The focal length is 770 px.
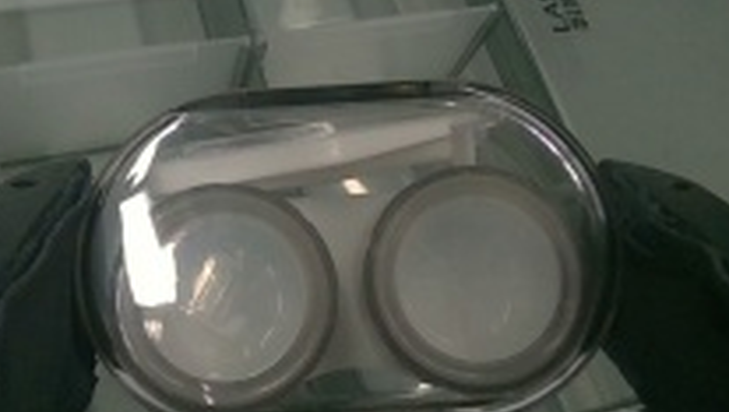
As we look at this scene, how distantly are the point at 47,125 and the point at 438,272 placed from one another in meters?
0.13

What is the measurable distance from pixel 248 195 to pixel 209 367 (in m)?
0.02

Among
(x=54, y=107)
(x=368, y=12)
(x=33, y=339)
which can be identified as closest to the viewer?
(x=33, y=339)

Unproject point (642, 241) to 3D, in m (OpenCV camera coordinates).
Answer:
(0.028, 0.003, 0.083)

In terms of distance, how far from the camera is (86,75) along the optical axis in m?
0.16

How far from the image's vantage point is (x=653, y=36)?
245mm

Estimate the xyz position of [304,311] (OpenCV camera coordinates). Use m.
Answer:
(-0.006, 0.010, 0.074)

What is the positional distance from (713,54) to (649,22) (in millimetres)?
24

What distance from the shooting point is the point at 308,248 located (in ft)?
0.25

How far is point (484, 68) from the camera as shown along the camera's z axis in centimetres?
20.8

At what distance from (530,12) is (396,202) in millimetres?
160

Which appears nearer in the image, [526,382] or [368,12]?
[526,382]

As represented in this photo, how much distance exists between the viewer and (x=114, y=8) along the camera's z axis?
0.21 metres

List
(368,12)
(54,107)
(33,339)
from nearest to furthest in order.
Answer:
(33,339) → (54,107) → (368,12)

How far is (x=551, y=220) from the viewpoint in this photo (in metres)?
0.08

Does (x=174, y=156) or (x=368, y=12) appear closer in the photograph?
(x=174, y=156)

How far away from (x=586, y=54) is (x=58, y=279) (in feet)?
0.61

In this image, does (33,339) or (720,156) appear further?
(720,156)

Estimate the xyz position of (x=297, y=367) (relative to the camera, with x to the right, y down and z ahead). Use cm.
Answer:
(-0.7, 1.5, 7.3)

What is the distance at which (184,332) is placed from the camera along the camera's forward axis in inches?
2.83

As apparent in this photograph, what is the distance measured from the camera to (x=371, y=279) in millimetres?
76

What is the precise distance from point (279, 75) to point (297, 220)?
112 mm

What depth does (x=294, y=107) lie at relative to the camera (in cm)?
7.8
